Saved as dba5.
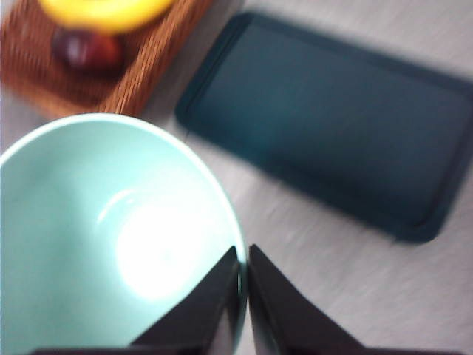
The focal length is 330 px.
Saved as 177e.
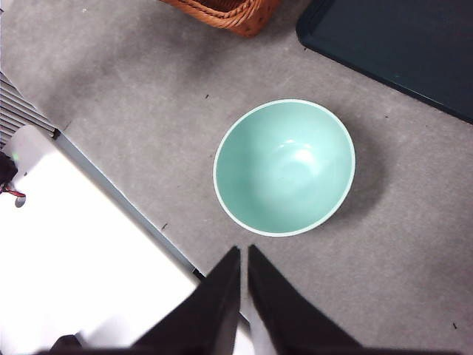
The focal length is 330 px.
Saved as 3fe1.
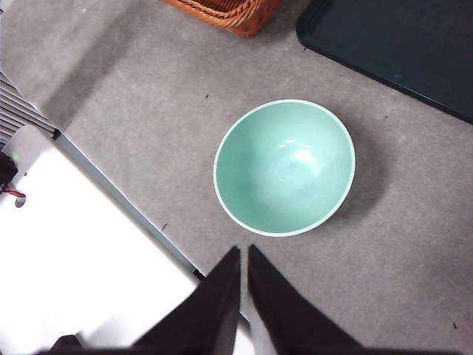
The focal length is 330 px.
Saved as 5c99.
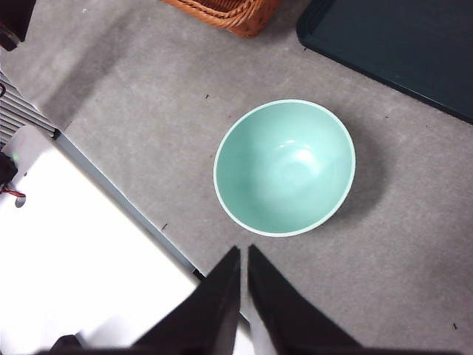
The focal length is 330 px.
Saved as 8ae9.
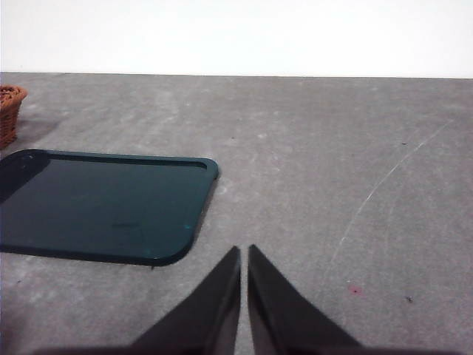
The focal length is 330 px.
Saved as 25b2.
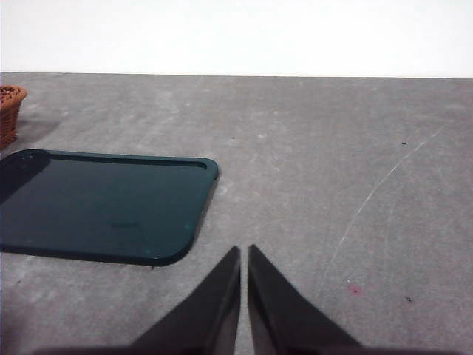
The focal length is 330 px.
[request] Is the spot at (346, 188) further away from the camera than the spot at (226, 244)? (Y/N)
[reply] Y
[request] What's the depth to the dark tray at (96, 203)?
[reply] 34.1 cm
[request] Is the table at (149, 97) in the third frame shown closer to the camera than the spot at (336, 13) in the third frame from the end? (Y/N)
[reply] N
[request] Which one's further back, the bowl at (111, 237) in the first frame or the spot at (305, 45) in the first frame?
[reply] the spot at (305, 45) in the first frame
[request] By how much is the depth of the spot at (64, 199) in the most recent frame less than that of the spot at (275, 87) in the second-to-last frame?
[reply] 28.7 cm
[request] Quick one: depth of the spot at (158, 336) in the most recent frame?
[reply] 7.0 cm
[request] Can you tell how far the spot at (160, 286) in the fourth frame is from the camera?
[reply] 34.2 cm
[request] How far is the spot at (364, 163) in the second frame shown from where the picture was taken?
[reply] 30.9 cm
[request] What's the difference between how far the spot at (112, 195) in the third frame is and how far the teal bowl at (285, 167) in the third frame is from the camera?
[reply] 7.5 cm
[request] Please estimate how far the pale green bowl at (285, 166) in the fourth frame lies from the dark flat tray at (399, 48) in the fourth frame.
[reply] 15.9 cm
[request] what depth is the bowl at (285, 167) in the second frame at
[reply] 33.0 cm
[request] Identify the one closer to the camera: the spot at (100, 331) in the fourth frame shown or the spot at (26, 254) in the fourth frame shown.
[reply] the spot at (100, 331) in the fourth frame shown
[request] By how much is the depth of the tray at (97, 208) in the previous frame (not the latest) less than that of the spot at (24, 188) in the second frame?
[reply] 11.8 cm
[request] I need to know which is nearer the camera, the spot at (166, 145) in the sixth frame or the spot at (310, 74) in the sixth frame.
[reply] the spot at (166, 145) in the sixth frame
